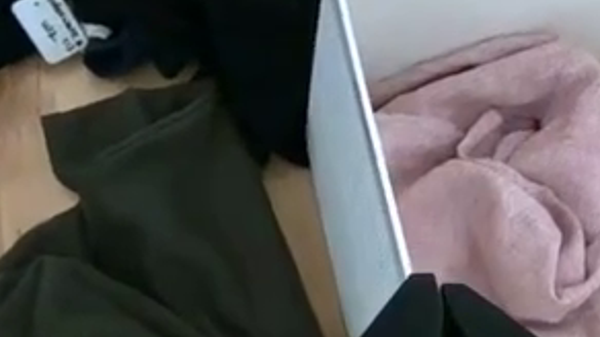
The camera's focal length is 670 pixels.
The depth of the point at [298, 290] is 46.6 cm.
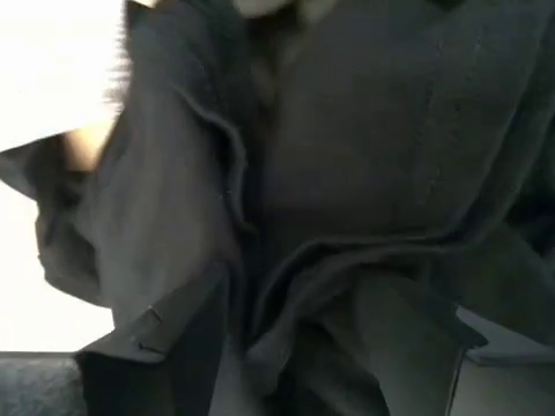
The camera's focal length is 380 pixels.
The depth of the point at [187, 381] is 6.2 cm.
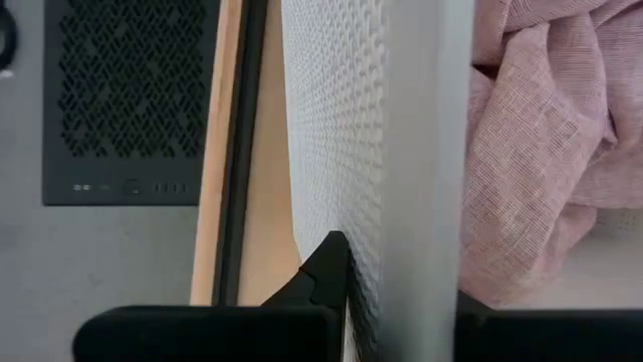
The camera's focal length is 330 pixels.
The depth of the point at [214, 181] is 29.3 cm.
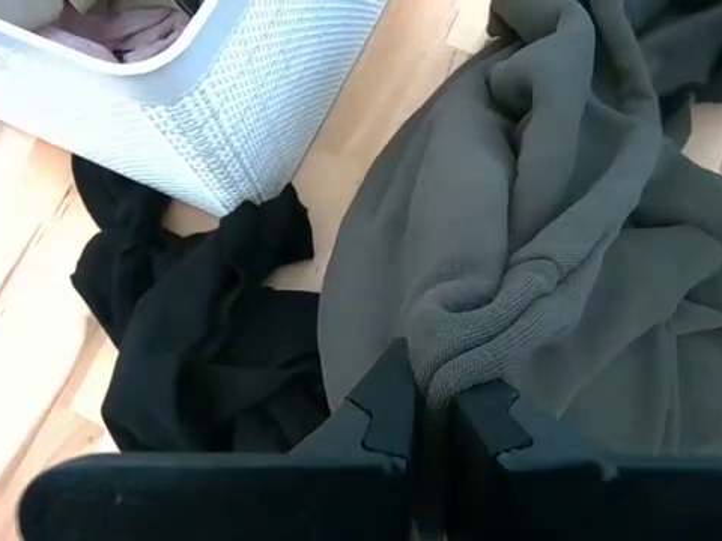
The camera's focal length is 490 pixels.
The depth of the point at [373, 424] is 6.4 cm.
